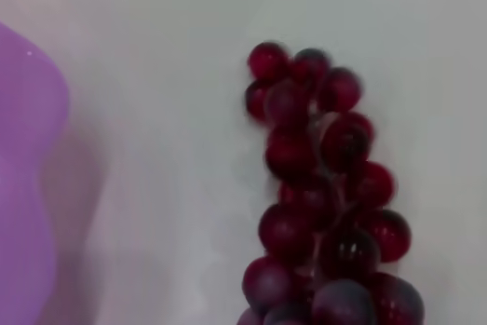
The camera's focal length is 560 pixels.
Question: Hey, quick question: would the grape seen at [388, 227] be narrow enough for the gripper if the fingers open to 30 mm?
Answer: yes

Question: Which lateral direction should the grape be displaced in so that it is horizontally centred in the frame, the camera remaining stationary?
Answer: left

